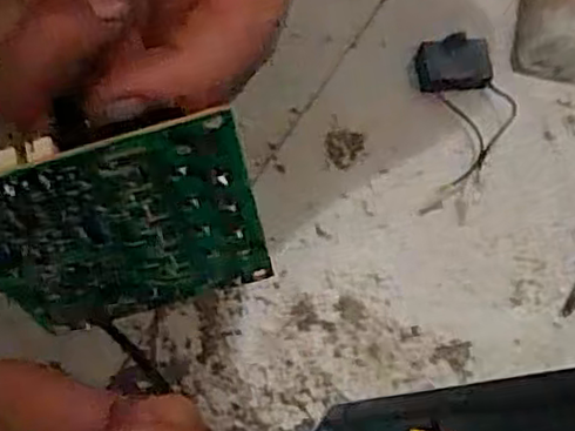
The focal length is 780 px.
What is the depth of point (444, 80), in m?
0.545
